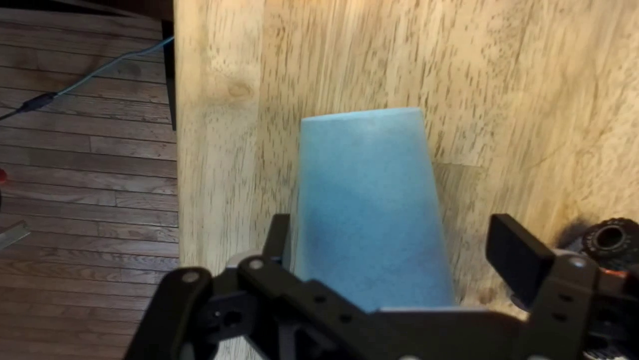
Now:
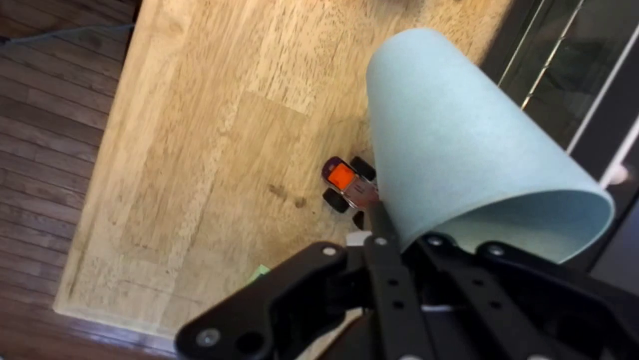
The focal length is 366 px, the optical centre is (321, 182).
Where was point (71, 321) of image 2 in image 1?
hidden
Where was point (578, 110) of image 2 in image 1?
out of view
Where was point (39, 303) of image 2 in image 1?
hidden
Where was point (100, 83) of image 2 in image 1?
[152, 112]
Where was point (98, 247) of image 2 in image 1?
out of view
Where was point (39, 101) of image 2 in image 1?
[102, 147]
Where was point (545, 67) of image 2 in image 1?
out of view
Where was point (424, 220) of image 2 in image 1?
moved
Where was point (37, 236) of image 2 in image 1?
[141, 274]
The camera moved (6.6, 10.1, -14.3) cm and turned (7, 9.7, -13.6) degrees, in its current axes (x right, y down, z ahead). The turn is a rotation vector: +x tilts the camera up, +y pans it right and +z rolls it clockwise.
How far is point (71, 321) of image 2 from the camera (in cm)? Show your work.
In image 1: hidden, so can't triangulate
Depth by eye ≈ 136.1 cm
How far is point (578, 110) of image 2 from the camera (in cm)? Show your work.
In image 1: out of view, so can't triangulate
Depth by eye ≈ 22.0 cm
